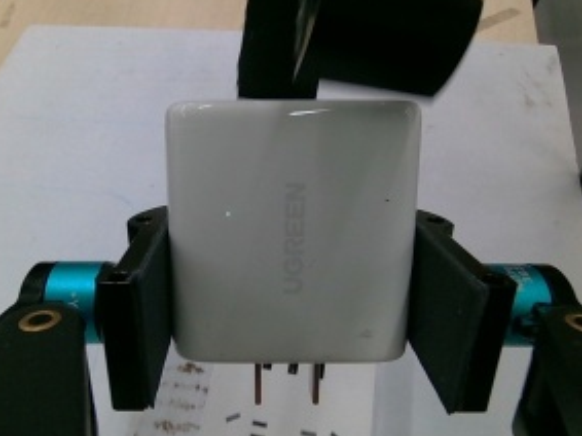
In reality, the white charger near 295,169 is 47 mm wide.
